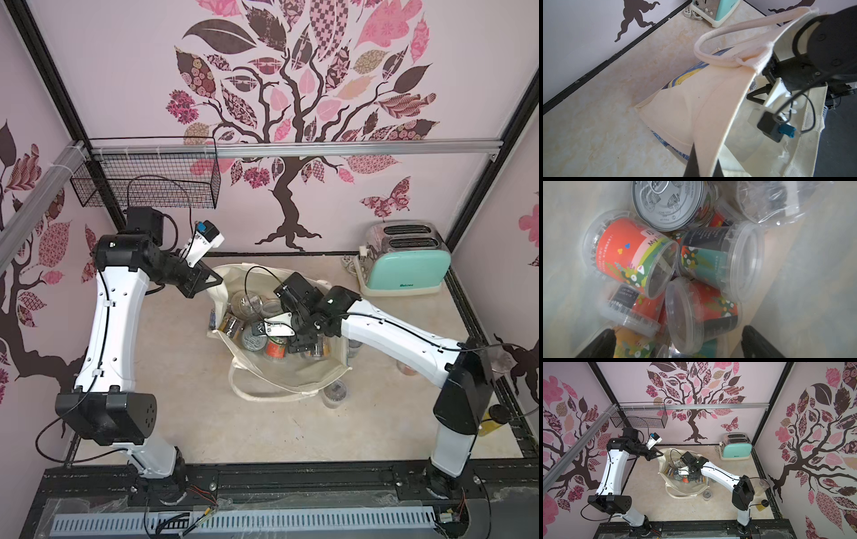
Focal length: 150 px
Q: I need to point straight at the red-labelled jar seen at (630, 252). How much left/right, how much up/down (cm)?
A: 4.5 to the left; 2.8 up
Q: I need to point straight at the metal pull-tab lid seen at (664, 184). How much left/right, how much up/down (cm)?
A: 1.6 to the left; 7.8 up
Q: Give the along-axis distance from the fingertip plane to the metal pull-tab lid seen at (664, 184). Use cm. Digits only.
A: 9.6
